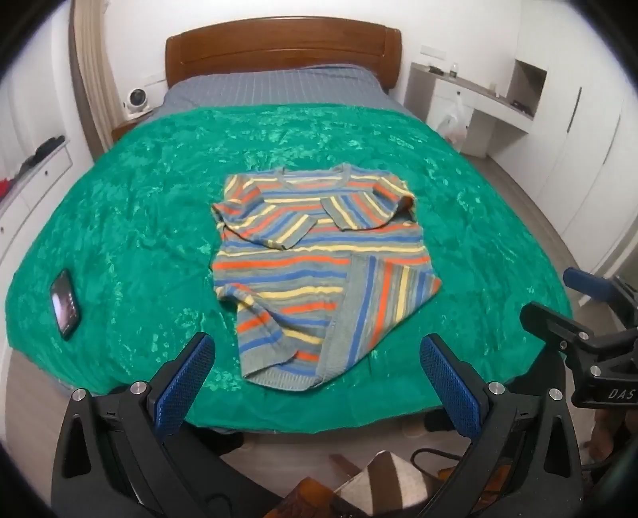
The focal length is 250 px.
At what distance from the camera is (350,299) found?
1.100 ft

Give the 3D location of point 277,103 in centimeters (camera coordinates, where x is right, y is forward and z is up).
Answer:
(-20.0, 105.7, 82.5)

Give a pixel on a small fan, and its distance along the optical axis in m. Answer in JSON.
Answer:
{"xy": [137, 102], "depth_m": 1.279}

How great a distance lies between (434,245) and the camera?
1.418 ft

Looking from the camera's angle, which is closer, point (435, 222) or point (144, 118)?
point (435, 222)

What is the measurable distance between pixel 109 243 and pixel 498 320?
2.538ft

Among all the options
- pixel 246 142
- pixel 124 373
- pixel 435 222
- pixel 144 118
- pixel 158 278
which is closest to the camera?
pixel 124 373

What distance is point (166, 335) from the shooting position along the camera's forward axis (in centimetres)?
29.4

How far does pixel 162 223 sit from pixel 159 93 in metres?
1.928

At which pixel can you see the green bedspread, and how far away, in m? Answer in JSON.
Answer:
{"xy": [139, 207], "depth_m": 0.456}

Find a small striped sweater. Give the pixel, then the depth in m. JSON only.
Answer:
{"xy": [314, 259], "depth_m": 0.378}

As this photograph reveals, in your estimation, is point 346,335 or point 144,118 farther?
point 144,118

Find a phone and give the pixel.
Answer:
(64, 305)

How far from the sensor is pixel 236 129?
0.759m

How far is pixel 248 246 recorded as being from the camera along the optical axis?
393mm

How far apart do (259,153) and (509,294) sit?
0.696 m

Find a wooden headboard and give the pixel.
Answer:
(282,48)

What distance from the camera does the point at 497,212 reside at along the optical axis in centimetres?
52.6

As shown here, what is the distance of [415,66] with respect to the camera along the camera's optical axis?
4.796ft

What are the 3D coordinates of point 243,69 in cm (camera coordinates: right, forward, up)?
(-52.7, 130.8, 141.7)

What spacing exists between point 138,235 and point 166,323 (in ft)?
0.745

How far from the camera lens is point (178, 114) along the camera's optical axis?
3.122 ft
